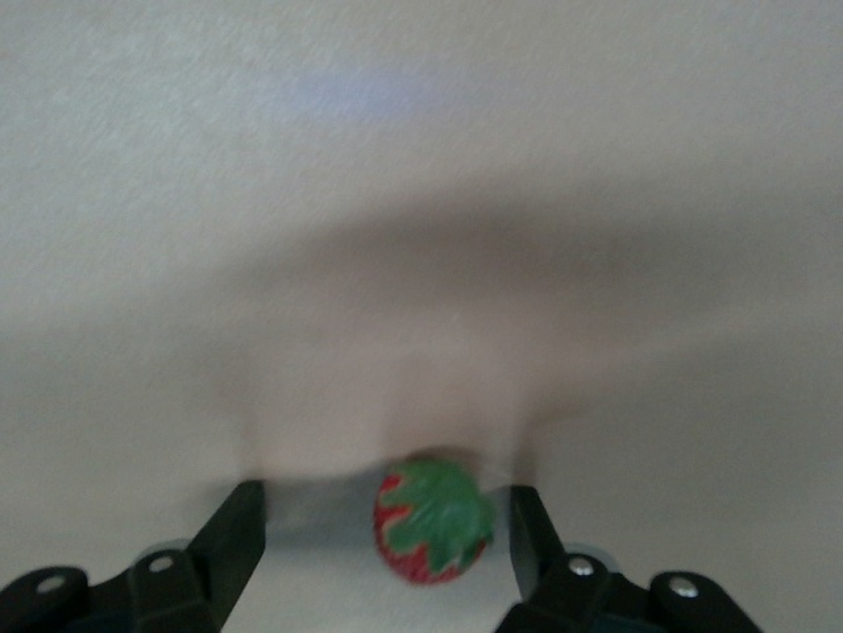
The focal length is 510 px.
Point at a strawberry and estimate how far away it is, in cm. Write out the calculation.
Position in the image: (435, 520)
Endpoints: (434, 459), (434, 582)
Apparent size = 582 - 459 = 123 px
True size ≈ 3.1 cm
Distance = focal length * true size / apparent size = 510 * 3.1 / 123 = 12.9 cm
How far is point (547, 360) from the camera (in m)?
0.138
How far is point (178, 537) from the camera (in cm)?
15.5
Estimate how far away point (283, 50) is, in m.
0.118
